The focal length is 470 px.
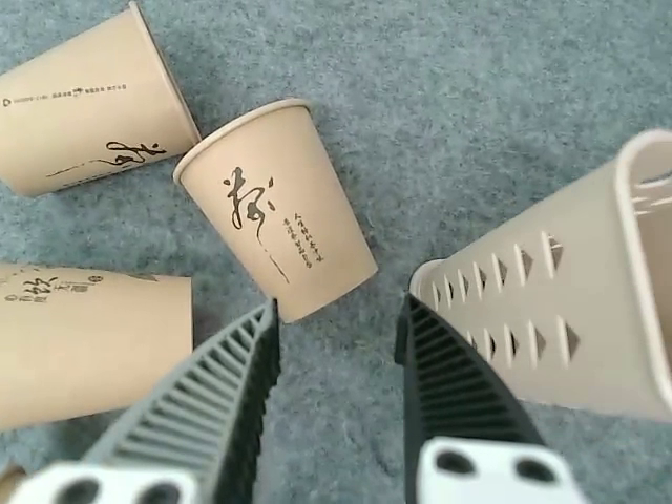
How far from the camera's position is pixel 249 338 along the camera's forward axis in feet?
0.37

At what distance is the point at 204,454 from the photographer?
0.08 meters

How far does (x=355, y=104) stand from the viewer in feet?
0.92

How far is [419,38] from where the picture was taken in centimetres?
29.9

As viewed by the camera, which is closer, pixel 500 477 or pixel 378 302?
pixel 500 477

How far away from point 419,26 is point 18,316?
26.9 centimetres

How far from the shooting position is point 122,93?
19.9cm

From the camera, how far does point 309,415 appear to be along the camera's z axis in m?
0.23

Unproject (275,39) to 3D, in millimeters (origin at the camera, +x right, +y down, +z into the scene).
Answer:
(-35, -129, 286)

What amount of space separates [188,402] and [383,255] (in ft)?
0.59

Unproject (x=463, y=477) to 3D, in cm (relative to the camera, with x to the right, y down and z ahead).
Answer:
(2.0, 3.5, 7.4)

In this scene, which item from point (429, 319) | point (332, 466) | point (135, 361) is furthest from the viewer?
point (332, 466)

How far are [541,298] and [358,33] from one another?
0.22 m

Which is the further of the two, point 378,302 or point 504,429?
point 378,302

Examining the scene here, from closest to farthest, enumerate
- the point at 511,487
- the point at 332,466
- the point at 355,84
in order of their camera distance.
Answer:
the point at 511,487
the point at 332,466
the point at 355,84

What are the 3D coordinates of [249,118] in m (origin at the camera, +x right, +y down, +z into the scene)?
(-0.034, -0.054, 0.188)

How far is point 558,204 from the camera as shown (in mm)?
141

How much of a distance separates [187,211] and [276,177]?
0.264 feet

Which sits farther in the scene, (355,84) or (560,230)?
(355,84)

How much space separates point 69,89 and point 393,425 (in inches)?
8.32

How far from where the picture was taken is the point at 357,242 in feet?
0.69

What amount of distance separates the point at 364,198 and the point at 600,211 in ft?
0.51

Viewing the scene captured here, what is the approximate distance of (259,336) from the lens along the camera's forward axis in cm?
11.4
